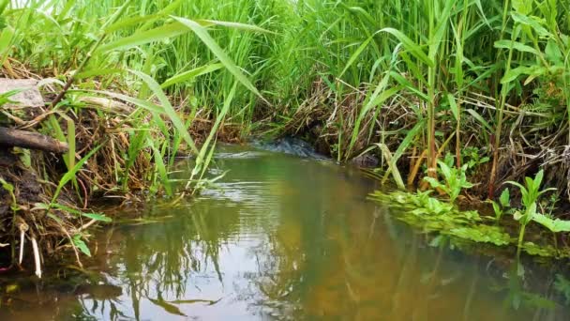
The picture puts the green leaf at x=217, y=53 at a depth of 1.3 meters.
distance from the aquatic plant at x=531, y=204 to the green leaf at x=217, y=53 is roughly 0.8 meters
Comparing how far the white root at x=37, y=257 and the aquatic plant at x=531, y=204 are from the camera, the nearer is the white root.
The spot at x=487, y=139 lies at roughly 2.1 meters from the camera.
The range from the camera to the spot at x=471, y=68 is 2.2 meters.
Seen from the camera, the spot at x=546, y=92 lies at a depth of 1.9 meters.
